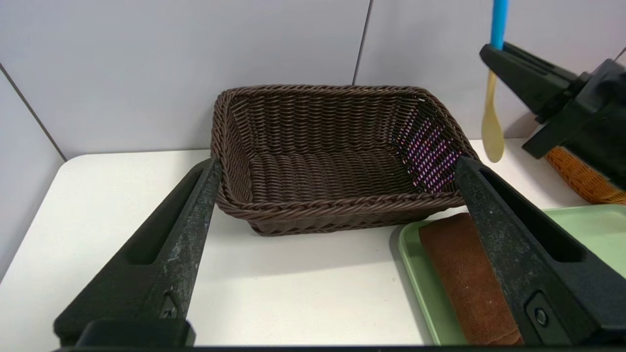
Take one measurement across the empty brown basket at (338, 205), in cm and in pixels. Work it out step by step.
Actual size ≈ 19.0 cm
Opposite edges: (339, 86), (349, 229)
Size in the image = sqrt((349 - 339)^2 + (229 - 86)^2) = 143 px
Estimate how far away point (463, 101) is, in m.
0.489
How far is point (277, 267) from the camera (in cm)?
35.9
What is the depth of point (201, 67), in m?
0.382
